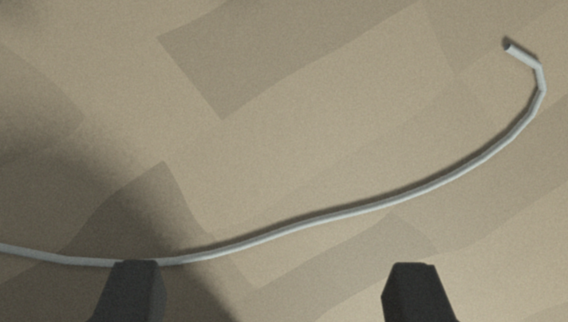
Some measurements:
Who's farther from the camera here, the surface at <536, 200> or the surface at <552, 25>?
the surface at <536, 200>
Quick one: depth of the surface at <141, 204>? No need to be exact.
~0.19 m
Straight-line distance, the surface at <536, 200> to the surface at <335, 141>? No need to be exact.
~0.11 m
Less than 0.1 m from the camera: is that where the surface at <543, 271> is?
no
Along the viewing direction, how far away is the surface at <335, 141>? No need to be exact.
~0.19 m
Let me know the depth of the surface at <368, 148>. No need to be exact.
~0.20 m
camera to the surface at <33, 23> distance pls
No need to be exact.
~0.16 m
